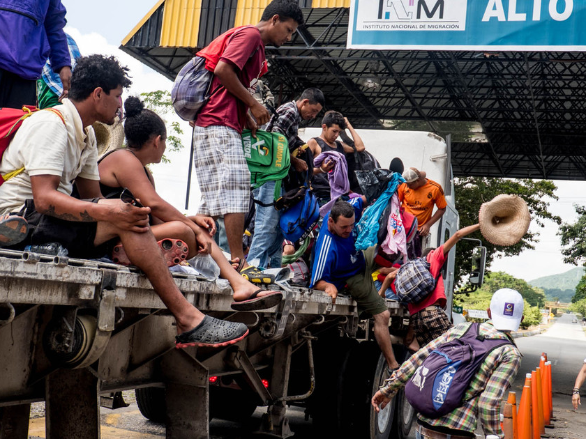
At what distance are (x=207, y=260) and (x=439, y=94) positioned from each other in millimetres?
19378

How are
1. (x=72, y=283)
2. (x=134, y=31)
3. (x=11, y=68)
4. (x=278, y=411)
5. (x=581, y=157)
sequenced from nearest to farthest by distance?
(x=72, y=283)
(x=11, y=68)
(x=278, y=411)
(x=134, y=31)
(x=581, y=157)

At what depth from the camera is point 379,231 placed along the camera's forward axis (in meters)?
6.96

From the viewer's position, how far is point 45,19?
4.76 metres

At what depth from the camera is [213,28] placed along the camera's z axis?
15.6m

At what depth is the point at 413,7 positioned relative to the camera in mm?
11107

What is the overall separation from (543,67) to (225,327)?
17.1 metres

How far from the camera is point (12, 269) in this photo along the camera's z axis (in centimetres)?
222

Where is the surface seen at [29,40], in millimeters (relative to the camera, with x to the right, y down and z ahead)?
(-1685, -1146, 4486)

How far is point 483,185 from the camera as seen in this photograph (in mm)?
28885

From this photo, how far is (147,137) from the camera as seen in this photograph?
4.14 meters

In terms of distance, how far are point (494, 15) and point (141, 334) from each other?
8.91 metres

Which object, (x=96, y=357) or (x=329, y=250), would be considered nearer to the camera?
(x=96, y=357)

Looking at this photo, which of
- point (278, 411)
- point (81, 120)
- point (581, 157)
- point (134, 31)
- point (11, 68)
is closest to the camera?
point (81, 120)

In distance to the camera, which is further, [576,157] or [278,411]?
[576,157]

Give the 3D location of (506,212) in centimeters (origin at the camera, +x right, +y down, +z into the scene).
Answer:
(223, -8, 722)

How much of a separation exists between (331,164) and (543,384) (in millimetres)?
5117

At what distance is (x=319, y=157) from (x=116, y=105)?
3685 mm

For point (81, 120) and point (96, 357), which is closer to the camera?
point (96, 357)

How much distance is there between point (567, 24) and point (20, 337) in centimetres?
985

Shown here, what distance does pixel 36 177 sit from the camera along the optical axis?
3052 millimetres

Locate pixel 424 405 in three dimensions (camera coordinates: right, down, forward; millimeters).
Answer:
(794, 1122, 4174)

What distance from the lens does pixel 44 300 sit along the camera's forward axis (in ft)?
7.98
